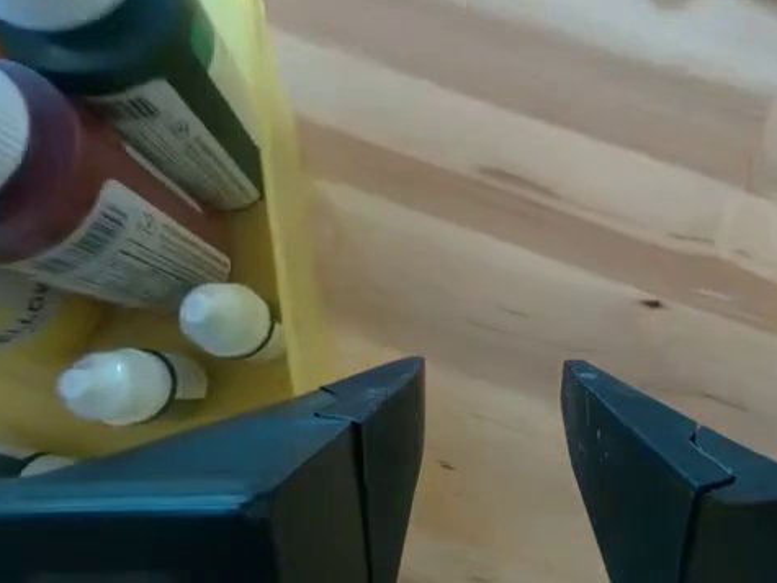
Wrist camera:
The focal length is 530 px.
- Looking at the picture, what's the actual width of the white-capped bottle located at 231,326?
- Approximately 2.7 cm.
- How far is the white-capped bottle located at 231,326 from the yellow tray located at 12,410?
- Approximately 8.3 cm.
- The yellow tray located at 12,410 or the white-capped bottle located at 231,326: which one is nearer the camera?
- The white-capped bottle.
